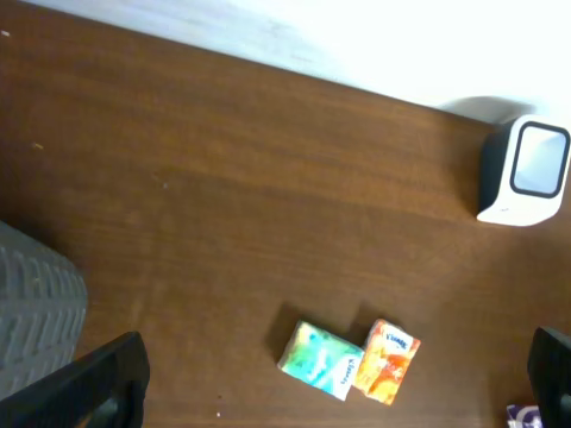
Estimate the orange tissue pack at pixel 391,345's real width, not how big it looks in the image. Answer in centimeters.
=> 4.7 centimeters
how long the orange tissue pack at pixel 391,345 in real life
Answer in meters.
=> 0.077 meters
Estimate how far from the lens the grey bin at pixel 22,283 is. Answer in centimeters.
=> 22.1 centimeters
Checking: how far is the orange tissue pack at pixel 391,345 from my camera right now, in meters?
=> 0.415 meters
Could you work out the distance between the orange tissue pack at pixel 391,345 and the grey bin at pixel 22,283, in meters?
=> 0.324 meters
